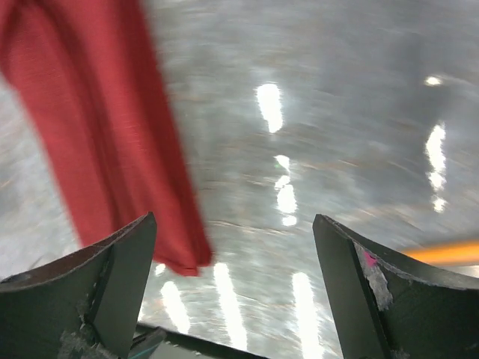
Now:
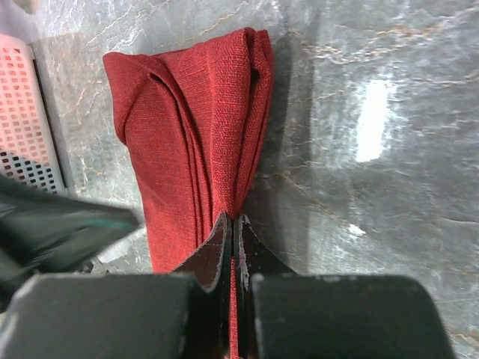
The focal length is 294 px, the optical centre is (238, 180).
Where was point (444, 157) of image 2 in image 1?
[216, 21]
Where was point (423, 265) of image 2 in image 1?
[236, 97]
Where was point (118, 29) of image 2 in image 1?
out of view
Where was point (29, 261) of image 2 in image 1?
out of view
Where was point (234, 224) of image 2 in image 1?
on the gripper
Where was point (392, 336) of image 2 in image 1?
on the gripper
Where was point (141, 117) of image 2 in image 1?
[25, 93]
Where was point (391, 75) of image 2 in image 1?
out of view
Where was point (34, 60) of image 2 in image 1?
out of view
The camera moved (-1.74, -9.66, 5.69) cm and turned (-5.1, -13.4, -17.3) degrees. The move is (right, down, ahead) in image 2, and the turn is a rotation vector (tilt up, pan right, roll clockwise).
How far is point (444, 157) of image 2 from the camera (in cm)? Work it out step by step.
Same point in image 1: (216, 21)
Lens distortion: small
With the camera's turn undone = (216, 21) rotated by (5.1, 13.4, 17.3) degrees = (342, -8)
Parallax in y = -8 − 157 = -165 px
Pixels from centre = -8 − 180 = -188 px
Depth = (focal length × move down − pixels from centre × move ahead) ÷ parallax = (294 × (-9.66) − (-188) × 5.69) ÷ (-165) = (-2840.04 − (-1069.72)) ÷ (-165) = -1770.32 ÷ (-165) = 10.7 cm
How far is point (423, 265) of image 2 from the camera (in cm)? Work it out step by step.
Same point in image 1: (236, 97)
Lens distortion: small
With the camera's turn undone = (236, 97) rotated by (5.1, 13.4, 17.3) degrees = (337, 79)
Parallax in y = 79 − 265 = -186 px
Pixels from centre = 79 − 180 = -101 px
Depth = (focal length × move down − pixels from centre × move ahead) ÷ parallax = (294 × (-9.66) − (-101) × 5.69) ÷ (-186) = (-2840.04 − (-574.69)) ÷ (-186) = -2265.35 ÷ (-186) = 12.2 cm
